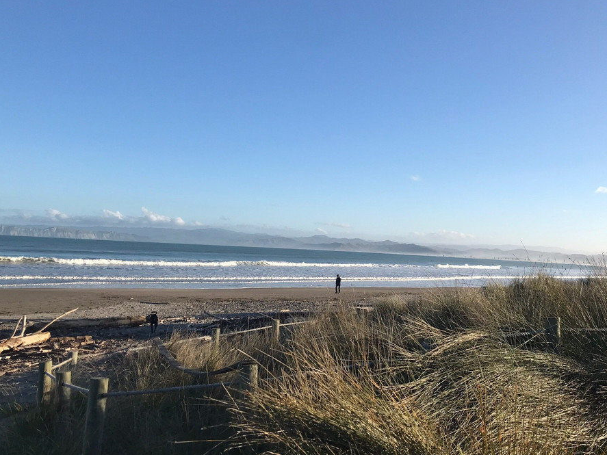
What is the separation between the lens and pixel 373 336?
5945 millimetres

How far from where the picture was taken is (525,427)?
2669 mm

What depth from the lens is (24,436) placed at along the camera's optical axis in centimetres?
521

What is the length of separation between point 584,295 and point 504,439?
5025 mm

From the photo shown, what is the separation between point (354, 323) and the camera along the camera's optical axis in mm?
6225

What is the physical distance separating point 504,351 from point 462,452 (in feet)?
6.63

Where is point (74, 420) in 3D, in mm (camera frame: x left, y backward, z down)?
(2405, -5248, 2027)

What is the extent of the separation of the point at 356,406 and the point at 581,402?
73.8 inches

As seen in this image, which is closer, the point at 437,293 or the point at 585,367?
the point at 585,367

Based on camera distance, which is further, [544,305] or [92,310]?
[92,310]

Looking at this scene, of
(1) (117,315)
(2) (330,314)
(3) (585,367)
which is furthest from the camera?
(1) (117,315)

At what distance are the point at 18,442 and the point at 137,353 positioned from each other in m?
2.75

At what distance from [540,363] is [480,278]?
3646 cm

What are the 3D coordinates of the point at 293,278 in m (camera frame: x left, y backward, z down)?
(0.70, -36.72, 3.89)

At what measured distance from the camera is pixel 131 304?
19718 mm

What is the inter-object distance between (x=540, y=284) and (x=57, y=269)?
112ft

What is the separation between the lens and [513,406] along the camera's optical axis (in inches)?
122

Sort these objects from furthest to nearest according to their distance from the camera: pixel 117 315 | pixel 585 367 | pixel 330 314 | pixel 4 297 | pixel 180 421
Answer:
pixel 4 297 → pixel 117 315 → pixel 330 314 → pixel 180 421 → pixel 585 367

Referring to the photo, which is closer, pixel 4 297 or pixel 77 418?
pixel 77 418

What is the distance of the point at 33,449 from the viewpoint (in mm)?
4818

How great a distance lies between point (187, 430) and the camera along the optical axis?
4728mm

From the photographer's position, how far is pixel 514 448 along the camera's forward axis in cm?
230

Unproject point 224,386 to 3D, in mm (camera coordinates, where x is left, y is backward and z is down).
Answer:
(712, -4432, 1431)
